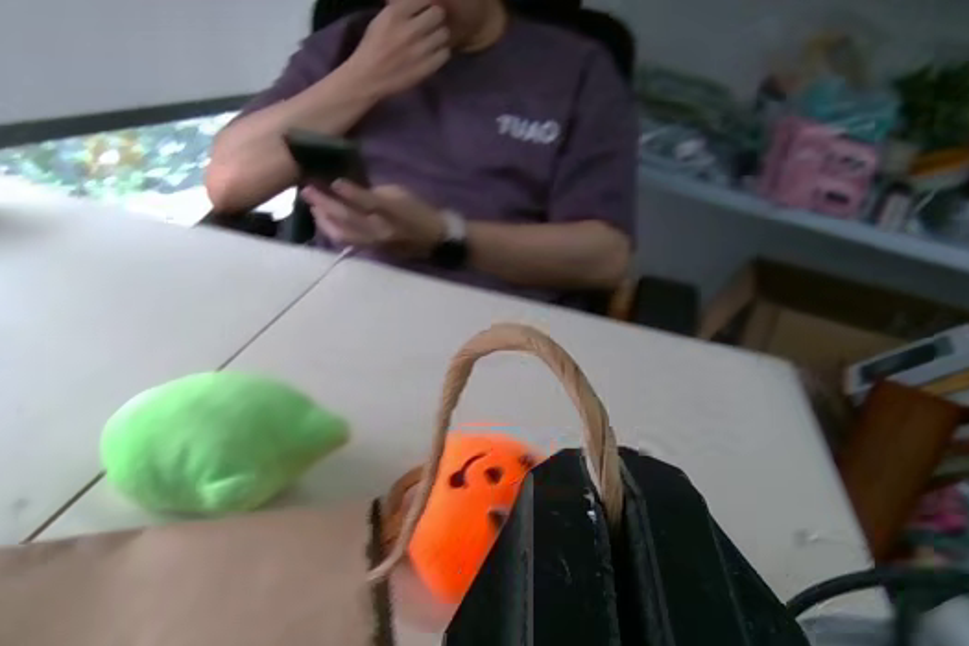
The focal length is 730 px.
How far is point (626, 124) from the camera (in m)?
0.939
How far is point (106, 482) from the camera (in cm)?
34.0
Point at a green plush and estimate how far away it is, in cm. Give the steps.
Location: (207, 443)
Opposite edges: (102, 443), (342, 443)
Span in the image = 342 - 102 = 240 px
True span: about 10.0 cm
Depth = focal length * true span / span in the image = 730 * 10.0 / 240 = 30.4 cm
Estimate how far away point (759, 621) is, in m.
0.067
